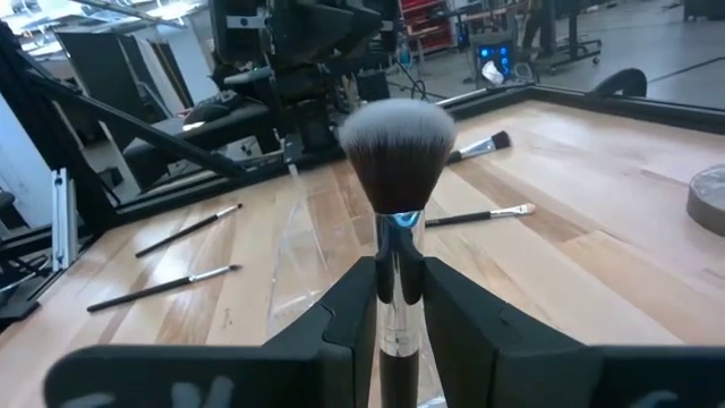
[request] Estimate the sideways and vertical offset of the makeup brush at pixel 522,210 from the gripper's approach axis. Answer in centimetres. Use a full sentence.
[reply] In the gripper's frame, pointing the fingers straight at the makeup brush at pixel 522,210 calls for a shift of 12.6 centimetres right and 5.9 centimetres down.
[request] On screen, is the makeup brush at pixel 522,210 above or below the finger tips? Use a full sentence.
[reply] In the image, the makeup brush at pixel 522,210 is above the finger tips.
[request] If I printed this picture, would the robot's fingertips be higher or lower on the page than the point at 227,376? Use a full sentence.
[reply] In the picture, the robot's fingertips appear higher than the point at 227,376.
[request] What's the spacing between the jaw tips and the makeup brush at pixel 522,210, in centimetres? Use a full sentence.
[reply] From the end effector fingertips to the makeup brush at pixel 522,210 it is 24.4 centimetres.
